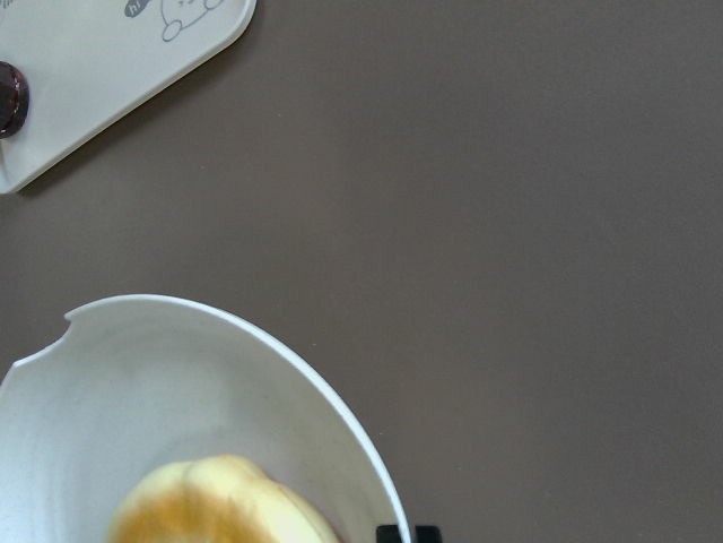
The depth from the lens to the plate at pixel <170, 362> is 20.0 cm.
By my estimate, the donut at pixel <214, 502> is 17.5 cm from the camera.
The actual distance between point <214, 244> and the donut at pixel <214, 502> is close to 19.4 cm.
